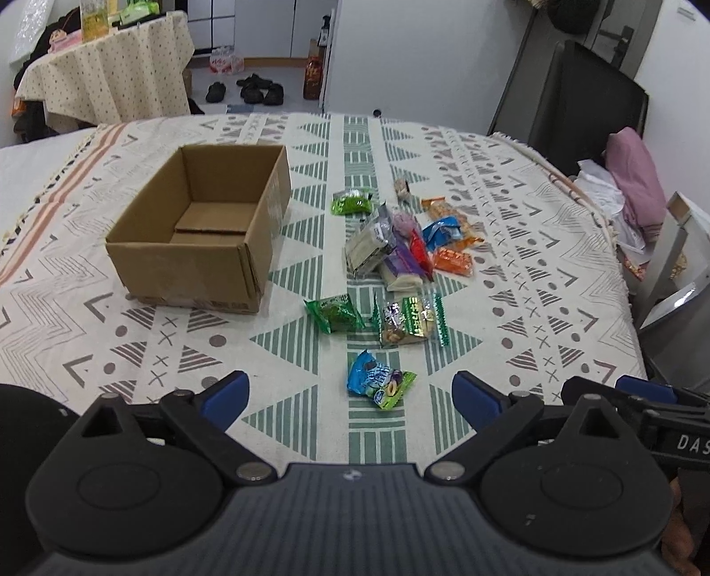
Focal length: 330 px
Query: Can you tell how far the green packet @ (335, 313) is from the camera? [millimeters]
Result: 318 millimeters
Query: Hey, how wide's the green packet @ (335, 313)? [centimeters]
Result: 4.6 centimeters
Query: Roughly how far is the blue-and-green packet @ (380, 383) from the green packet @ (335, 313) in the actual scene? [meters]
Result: 0.080 meters
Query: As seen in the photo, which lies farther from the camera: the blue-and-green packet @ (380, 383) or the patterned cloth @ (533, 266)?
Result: the patterned cloth
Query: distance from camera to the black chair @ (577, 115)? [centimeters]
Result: 60.4 centimeters
